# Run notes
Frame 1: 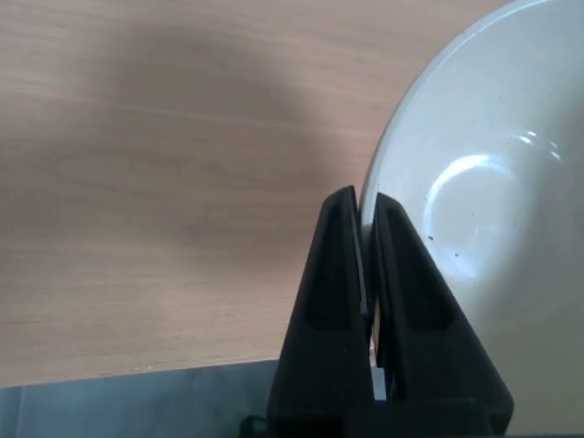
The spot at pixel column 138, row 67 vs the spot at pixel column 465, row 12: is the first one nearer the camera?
Yes.

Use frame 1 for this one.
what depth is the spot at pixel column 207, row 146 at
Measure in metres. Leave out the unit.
0.231

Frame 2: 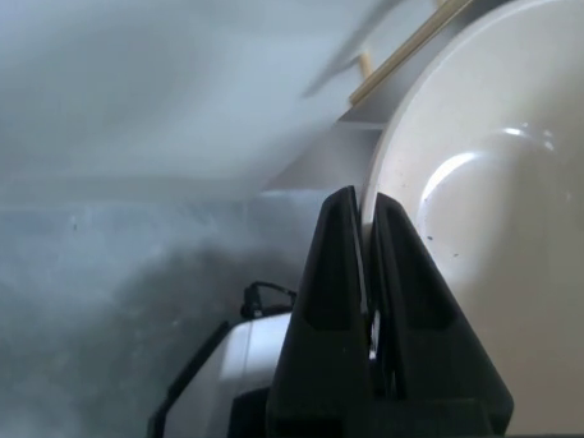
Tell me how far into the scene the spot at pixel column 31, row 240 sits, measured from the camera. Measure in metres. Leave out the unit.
0.675

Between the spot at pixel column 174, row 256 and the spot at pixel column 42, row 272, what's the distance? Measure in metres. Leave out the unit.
0.196

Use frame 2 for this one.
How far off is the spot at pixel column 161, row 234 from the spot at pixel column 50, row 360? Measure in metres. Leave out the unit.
0.256

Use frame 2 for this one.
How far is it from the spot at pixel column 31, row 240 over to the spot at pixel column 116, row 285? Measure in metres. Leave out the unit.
0.141

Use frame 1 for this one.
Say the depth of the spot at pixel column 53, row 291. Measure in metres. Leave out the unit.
0.186

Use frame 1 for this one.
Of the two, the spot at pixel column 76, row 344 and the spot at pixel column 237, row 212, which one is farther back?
spot at pixel column 237, row 212

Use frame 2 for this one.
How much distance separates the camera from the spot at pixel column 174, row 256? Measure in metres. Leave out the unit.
0.757

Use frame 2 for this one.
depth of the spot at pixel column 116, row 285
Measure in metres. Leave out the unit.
0.722

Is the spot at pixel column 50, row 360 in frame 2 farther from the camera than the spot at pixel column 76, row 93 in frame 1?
Yes.

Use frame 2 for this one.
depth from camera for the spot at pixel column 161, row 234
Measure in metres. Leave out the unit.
0.748

